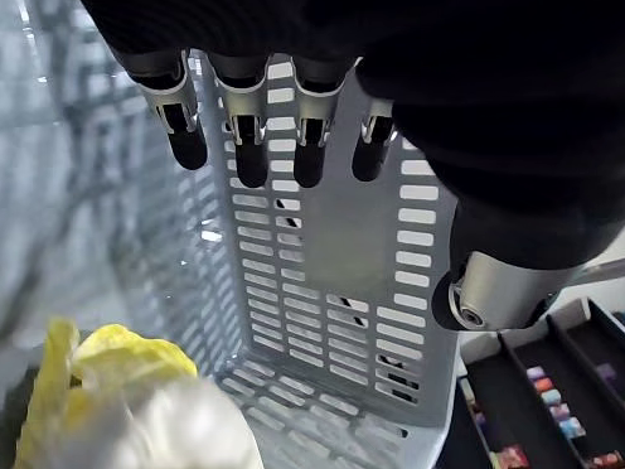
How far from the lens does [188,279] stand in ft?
1.08

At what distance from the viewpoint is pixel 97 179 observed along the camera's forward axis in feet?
0.81

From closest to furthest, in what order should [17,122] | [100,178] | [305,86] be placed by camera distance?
[305,86]
[17,122]
[100,178]

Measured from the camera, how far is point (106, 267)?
0.27 meters

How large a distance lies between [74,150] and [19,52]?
0.177 ft

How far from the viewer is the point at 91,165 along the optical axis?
24.0cm

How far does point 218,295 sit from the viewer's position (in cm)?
36.1

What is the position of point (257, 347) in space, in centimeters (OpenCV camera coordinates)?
(-5.7, 11.8, 40.0)

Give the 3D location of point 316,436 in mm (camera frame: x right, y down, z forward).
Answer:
(4, 168, 315)

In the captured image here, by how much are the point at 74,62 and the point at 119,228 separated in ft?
0.34

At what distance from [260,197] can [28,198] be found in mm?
151

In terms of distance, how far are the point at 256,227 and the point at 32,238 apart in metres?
0.15

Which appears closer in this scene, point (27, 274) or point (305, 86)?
point (305, 86)

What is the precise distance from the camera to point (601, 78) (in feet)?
0.19

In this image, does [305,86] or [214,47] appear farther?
[305,86]

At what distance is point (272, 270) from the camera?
340 mm

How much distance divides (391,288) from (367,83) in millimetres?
212

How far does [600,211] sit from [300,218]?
22.8 cm

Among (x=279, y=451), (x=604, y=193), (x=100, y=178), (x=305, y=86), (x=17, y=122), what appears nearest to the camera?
(x=604, y=193)

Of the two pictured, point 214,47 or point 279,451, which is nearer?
point 214,47

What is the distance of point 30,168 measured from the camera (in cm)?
21.3

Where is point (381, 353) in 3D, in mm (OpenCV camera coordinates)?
(56, 97, 307)

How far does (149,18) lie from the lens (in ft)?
0.28
